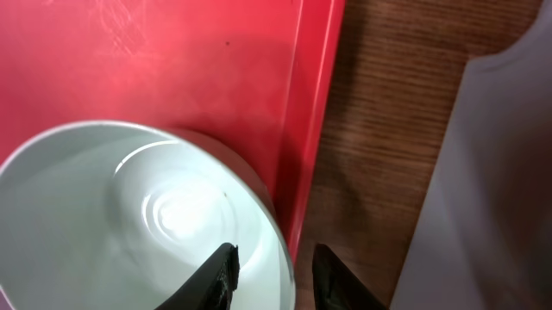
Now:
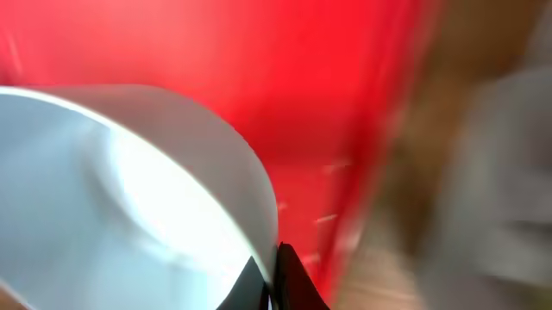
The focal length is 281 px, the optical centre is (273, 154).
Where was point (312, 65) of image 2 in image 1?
[224, 51]
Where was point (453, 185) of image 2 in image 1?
[433, 209]
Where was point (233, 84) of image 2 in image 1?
[122, 83]
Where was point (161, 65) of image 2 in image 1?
[26, 61]
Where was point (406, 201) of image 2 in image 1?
[371, 232]
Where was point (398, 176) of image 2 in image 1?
[357, 200]
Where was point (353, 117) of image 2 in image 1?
[287, 121]
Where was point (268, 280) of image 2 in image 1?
on the gripper
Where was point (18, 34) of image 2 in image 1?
out of view
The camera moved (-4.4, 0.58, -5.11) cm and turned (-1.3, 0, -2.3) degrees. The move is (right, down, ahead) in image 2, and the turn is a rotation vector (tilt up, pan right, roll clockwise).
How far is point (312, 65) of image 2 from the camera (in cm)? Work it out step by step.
In image 1: (224, 51)
Lens distortion: small
Corrected for the turn = (224, 51) rotated by (1.3, 0, 2.3) degrees = (228, 42)
Disparity in x = 228 − 312 = -84 px
Pixels from centre = 228 − 273 = -45 px
Depth = (focal length × move right − pixels from centre × move ahead) / disparity = (281 × (-4.4) − (-45) × (-5.11)) / (-84) = (-1236.4 − 229.95) / (-84) = -1466.35 / (-84) = 17.5 cm
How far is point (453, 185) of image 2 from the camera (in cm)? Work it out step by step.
In image 1: (433, 209)
Lens distortion: small
Corrected for the turn = (433, 209) rotated by (1.3, 0, 2.3) degrees = (430, 209)
Disparity in y = 209 − 185 = 24 px
Pixels from centre = 209 − 154 = 55 px
Depth = (focal length × move down − pixels from centre × move ahead) / disparity = (281 × 0.58 − 55 × (-5.11)) / 24 = (162.98 − (-281.05)) / 24 = 444.03 / 24 = 18.5 cm
